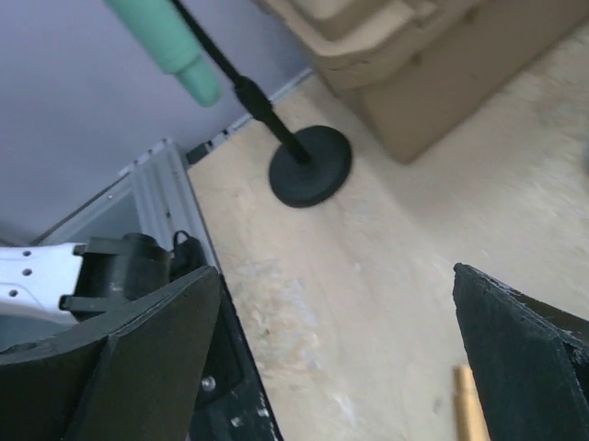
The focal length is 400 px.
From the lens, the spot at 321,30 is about 27.6 cm away.
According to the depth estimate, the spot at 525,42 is 36.2 cm from the camera.
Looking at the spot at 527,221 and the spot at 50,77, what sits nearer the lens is the spot at 527,221.
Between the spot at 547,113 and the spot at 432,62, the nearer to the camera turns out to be the spot at 432,62.
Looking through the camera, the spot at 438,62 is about 32.2 cm away.
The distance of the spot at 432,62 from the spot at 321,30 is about 10.4 cm.
